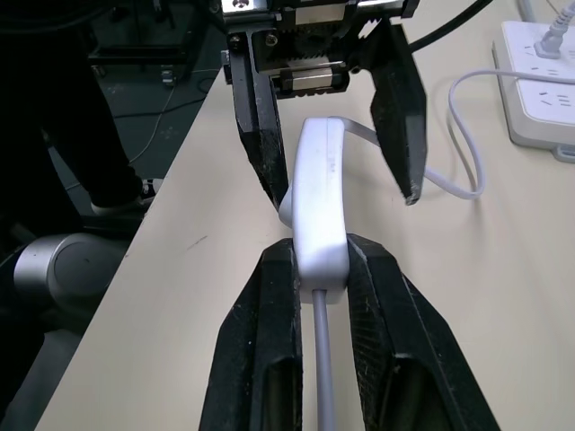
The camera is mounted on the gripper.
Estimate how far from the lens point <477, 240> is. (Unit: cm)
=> 22.9
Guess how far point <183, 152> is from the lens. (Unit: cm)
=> 28.4
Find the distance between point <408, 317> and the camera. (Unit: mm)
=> 64
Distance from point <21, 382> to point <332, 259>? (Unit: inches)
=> 13.3
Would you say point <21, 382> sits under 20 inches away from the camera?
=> Yes
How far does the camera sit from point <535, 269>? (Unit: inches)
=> 8.5
